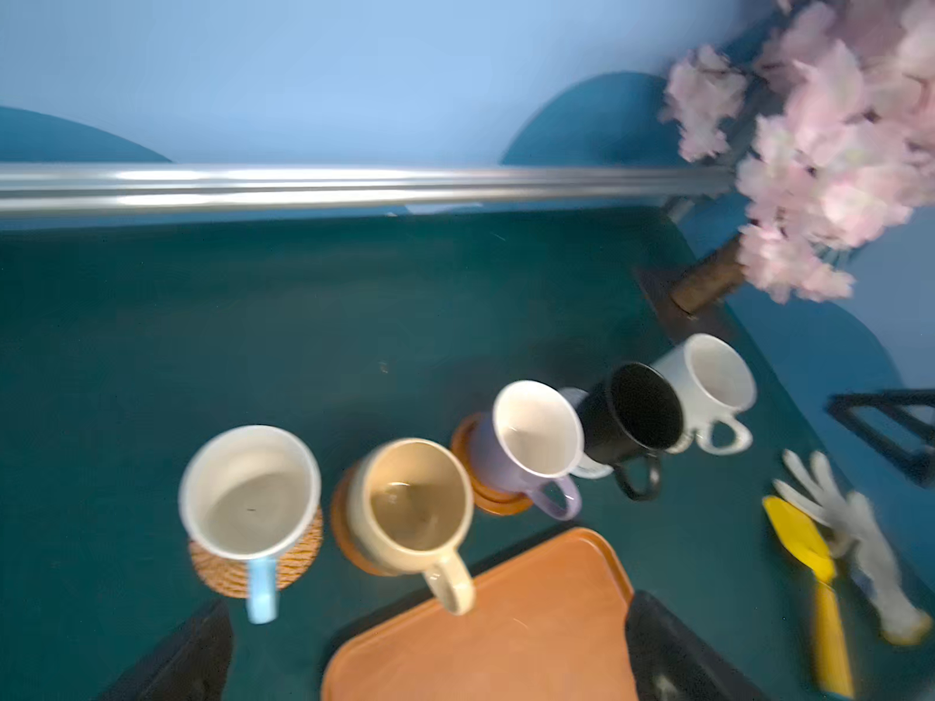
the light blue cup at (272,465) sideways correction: Left 0.118 metres.
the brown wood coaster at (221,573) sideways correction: Left 0.165 metres.
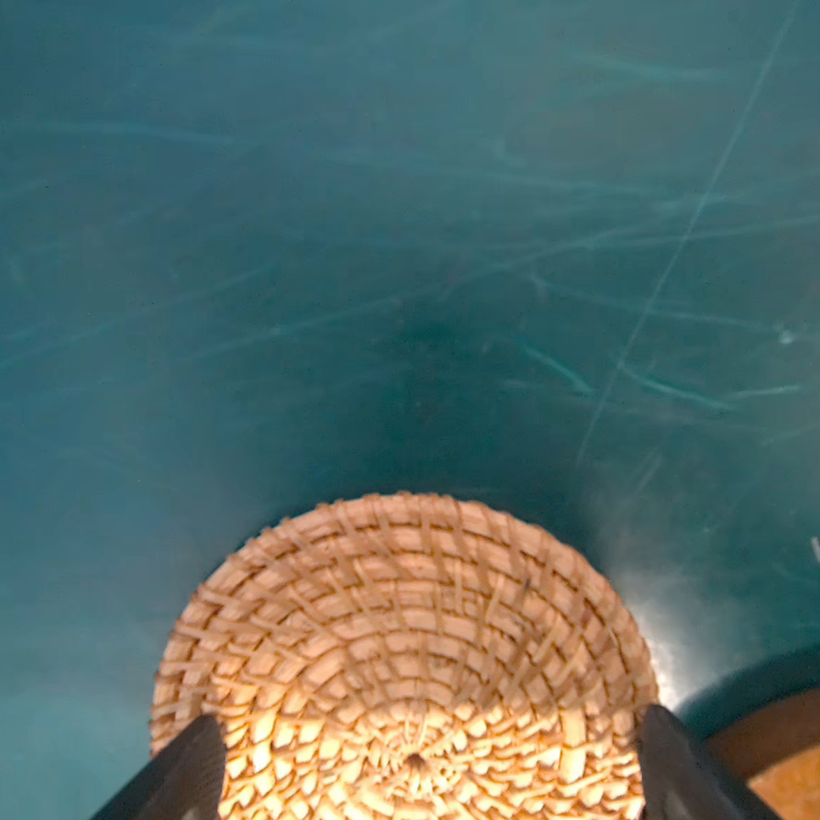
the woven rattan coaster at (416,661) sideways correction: Left 0.003 metres.
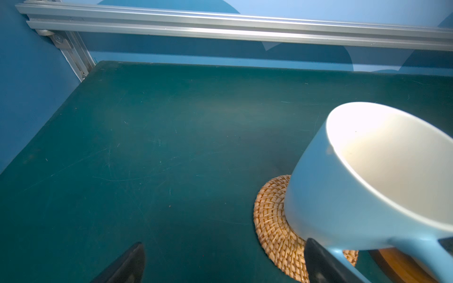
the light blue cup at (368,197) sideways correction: Right 0.061 metres.
